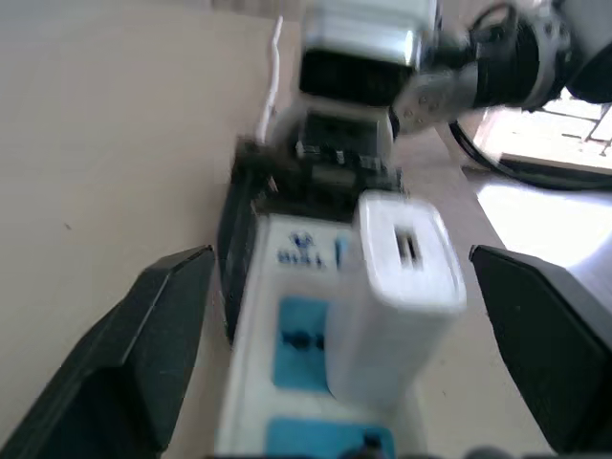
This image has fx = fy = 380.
In camera coordinates, the spot at pixel [560, 333] has a depth of 7 cm.
The charger at [402, 288] lies at a distance from the spot at pixel [195, 251] of about 5 cm.
The spot at pixel [195, 251] lies at roughly 10 cm from the camera.
The distance from the camera to the charger at [402, 288] is 8 cm.
The depth of the spot at pixel [352, 386] is 10 cm.
